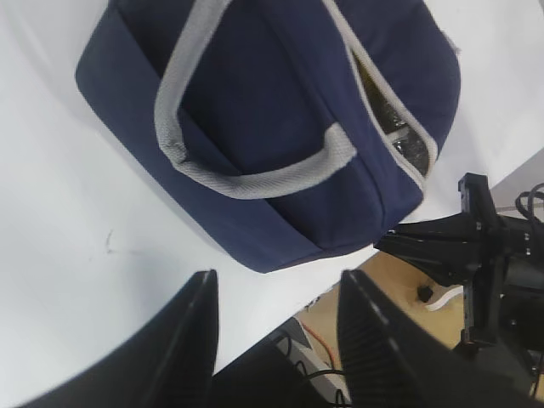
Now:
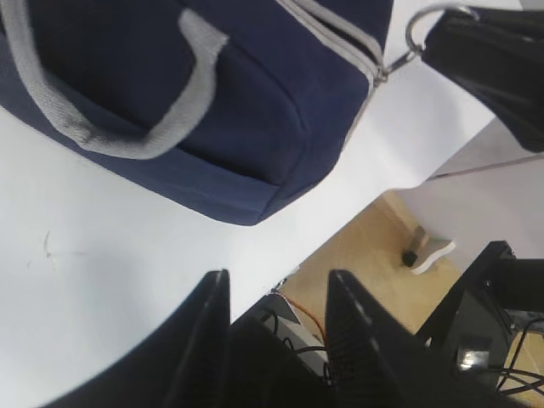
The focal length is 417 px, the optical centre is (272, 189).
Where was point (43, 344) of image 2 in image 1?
[95, 335]
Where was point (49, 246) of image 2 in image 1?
[110, 244]
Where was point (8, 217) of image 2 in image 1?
[77, 212]
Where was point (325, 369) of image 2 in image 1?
[337, 396]
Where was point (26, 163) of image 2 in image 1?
[97, 165]
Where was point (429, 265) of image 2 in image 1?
[444, 302]
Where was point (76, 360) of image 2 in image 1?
hidden
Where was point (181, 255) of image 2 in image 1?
[225, 264]
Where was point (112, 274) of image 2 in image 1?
[162, 275]
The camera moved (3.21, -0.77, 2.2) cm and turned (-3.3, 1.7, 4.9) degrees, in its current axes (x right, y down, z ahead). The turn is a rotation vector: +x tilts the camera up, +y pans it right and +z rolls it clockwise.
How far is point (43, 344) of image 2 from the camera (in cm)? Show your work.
Match in image 1: (95, 335)
Lens distortion: small
Without the rotation = (95, 335) rotated by (3.3, -1.7, -4.9) degrees = (96, 325)
Shift in x = 96 - 43 = 53 px
Pixels from centre = 96 - 272 = -176 px
Depth = (focal length × move right - pixels from centre × move ahead) / shift = (417 × 3.21 - (-176) × 2.2) / 53 = (1338.57 - (-387.2)) / 53 = 1725.77 / 53 = 32.6 cm
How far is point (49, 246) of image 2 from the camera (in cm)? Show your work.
Match in image 1: (110, 244)
Lens distortion: small
Without the rotation = (110, 244) rotated by (3.3, -1.7, -4.9) degrees = (101, 234)
Shift in x = 101 - 49 = 52 px
Pixels from centre = 101 - 272 = -171 px
Depth = (focal length × move right - pixels from centre × move ahead) / shift = (417 × 3.21 - (-171) × 2.2) / 52 = (1338.57 - (-376.2)) / 52 = 1714.77 / 52 = 33.0 cm
